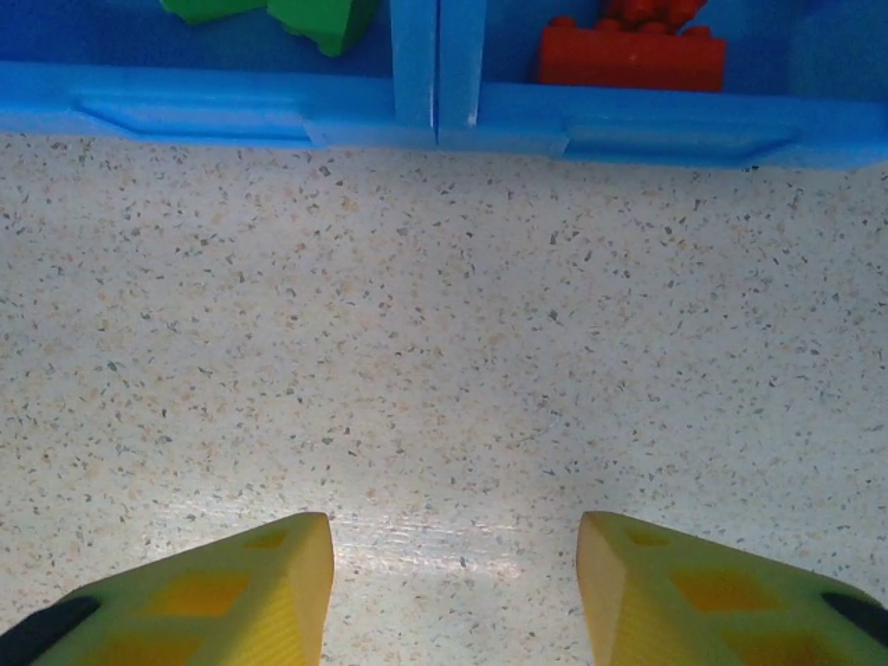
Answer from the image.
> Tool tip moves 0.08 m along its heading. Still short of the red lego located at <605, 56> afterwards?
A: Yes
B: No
A
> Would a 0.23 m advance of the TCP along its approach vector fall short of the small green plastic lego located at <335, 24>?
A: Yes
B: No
B
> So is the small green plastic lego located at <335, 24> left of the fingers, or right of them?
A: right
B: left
B
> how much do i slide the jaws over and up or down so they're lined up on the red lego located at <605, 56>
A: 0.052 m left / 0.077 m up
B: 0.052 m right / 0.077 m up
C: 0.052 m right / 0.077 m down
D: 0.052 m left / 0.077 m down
B
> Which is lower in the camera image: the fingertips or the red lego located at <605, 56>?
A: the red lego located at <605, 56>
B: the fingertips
B
